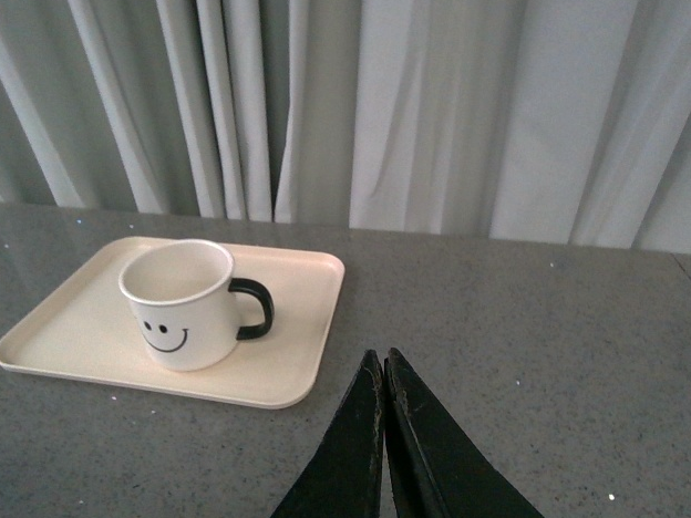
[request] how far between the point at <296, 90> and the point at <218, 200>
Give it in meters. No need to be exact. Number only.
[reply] 0.21
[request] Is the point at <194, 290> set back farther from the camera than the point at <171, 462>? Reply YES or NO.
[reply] YES
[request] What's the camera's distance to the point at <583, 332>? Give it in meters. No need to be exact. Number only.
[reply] 0.44
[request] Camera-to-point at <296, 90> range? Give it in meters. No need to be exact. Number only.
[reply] 0.51
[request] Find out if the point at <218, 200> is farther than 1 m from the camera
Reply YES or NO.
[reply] NO
